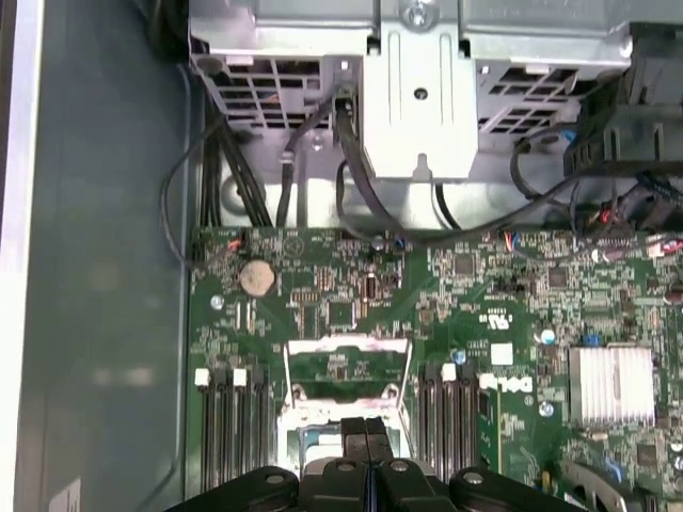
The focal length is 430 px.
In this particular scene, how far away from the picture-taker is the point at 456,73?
0.178 meters

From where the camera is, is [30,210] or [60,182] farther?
[60,182]

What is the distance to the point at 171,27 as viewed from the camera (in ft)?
0.614

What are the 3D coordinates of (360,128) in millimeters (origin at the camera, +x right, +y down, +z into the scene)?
(9, -57, 184)

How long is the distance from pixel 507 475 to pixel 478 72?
222 millimetres

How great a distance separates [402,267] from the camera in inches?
9.97

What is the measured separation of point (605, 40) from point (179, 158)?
0.216 meters

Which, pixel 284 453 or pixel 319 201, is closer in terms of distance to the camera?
pixel 284 453

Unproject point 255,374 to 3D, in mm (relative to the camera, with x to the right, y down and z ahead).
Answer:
(-45, 62, 228)

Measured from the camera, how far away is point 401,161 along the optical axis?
174 mm

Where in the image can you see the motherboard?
(512, 289)

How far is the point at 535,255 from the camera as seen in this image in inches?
10.11

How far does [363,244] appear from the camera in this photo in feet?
0.831

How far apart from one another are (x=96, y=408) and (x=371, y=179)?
5.38 inches

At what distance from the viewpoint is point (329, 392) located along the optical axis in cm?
24.6

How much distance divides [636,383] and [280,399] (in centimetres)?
20.7

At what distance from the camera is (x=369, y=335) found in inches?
9.81

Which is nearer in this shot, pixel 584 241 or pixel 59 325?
pixel 59 325
